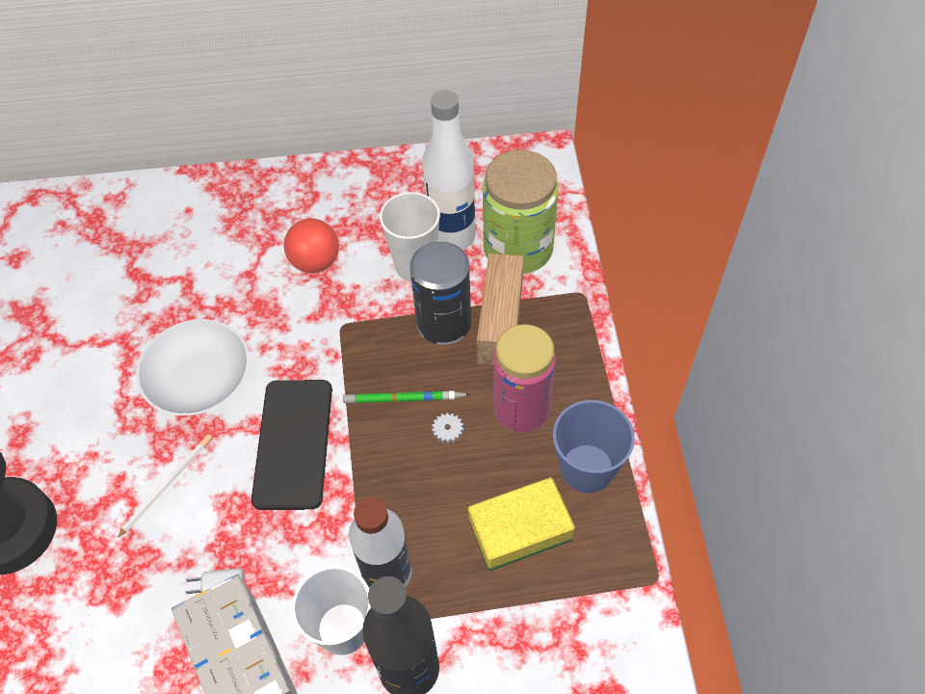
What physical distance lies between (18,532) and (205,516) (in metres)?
0.188

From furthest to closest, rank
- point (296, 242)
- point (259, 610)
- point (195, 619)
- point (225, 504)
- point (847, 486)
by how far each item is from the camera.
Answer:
point (847, 486)
point (296, 242)
point (225, 504)
point (259, 610)
point (195, 619)

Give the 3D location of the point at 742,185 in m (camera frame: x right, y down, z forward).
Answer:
(0.733, -0.423, 2.493)

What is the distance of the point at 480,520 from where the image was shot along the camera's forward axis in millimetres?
981

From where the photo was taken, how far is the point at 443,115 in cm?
103.1

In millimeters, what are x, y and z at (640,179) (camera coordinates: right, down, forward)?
(469, -441, 2514)

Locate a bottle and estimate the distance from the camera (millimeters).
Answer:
(379, 543), 871 millimeters

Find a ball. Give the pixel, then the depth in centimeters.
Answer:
(311, 246), 114.7 centimeters

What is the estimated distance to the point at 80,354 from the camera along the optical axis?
3.758 ft

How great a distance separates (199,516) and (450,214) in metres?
0.452

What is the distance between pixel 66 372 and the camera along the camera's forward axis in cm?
113.2

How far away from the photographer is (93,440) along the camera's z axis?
3.554 feet

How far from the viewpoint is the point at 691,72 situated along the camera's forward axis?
2.722m

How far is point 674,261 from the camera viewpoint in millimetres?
2368

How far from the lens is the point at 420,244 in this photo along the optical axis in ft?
3.654

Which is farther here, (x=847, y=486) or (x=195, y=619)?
(x=847, y=486)

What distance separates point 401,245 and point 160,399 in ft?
1.080

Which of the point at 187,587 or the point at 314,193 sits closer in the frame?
the point at 187,587

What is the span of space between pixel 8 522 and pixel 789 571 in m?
1.123
